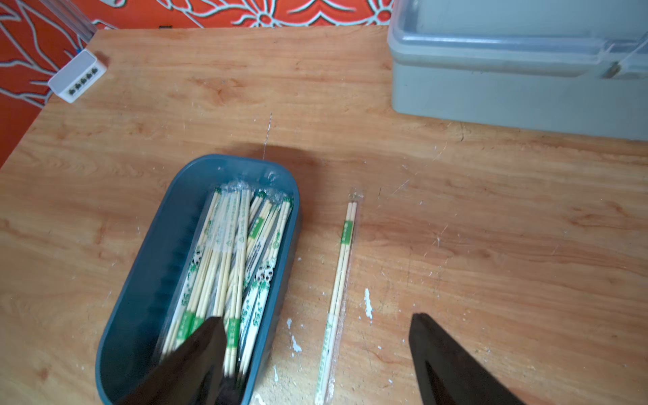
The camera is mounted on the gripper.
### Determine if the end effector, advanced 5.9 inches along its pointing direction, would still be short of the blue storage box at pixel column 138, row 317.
no

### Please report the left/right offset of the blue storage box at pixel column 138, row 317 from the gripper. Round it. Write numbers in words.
left: eight inches

